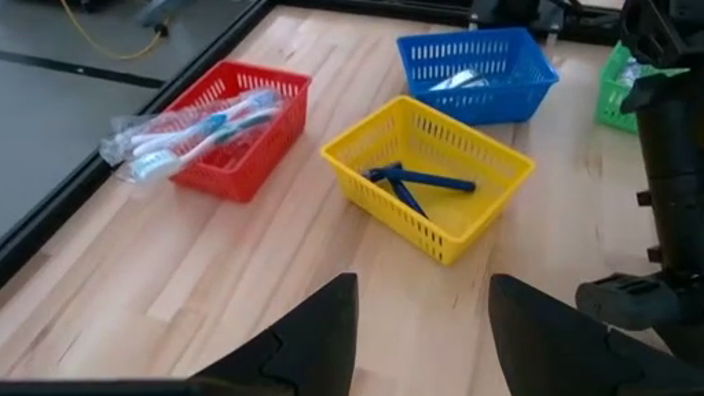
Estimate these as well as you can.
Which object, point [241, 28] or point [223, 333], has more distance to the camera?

point [241, 28]

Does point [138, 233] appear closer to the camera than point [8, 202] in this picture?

yep

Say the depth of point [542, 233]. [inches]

15.0 in

